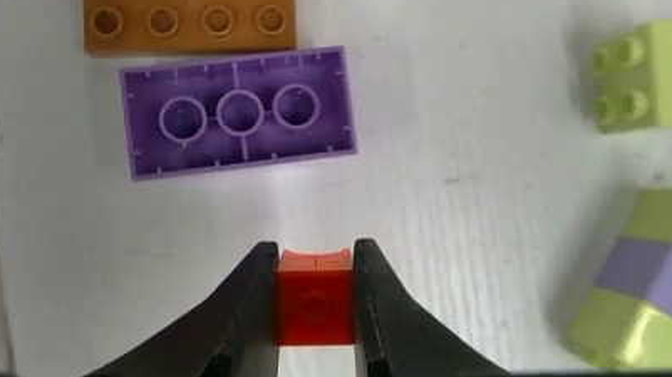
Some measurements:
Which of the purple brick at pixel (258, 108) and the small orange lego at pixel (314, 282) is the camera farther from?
The purple brick.
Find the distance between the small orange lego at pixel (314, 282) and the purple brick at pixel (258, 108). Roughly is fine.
7 cm.
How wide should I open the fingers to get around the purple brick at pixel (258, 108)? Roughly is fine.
3 cm.
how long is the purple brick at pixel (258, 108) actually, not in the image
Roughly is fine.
6 cm.
